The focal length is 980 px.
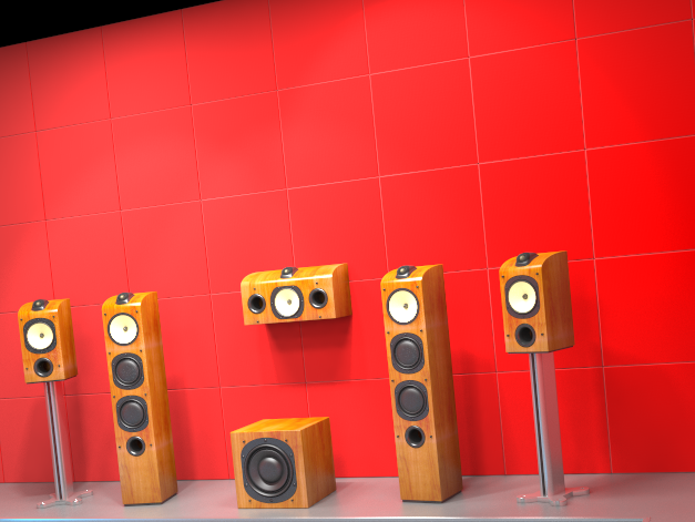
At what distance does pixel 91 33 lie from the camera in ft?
17.9

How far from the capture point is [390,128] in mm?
4851

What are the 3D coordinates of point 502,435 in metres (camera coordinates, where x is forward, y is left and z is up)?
(4.68, -0.75, -0.84)

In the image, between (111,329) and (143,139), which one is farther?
(143,139)

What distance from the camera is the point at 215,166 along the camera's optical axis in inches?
205

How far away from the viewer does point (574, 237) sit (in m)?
4.54

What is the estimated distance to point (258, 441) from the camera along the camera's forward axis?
14.6 ft

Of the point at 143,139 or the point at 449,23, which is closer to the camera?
the point at 449,23

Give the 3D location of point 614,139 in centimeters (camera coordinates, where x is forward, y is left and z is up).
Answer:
(447, -121, 55)

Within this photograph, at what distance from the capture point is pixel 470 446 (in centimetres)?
474

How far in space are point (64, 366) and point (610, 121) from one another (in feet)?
9.55

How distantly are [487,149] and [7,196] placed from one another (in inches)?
110

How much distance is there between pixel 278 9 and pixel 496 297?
1.82 m

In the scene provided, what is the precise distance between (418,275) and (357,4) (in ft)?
4.84

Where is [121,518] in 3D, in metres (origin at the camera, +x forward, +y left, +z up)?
(4.53, 1.06, -1.20)

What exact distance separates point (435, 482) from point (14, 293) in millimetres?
2825

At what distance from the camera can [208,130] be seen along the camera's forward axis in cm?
521

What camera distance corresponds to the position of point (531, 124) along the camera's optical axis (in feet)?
15.1

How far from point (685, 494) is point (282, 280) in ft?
6.87

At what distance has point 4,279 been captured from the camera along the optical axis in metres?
5.70

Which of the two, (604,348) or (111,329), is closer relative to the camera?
(604,348)

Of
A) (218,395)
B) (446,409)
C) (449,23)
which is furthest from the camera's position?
(218,395)

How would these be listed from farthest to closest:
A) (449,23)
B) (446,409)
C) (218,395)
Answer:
(218,395) > (449,23) > (446,409)
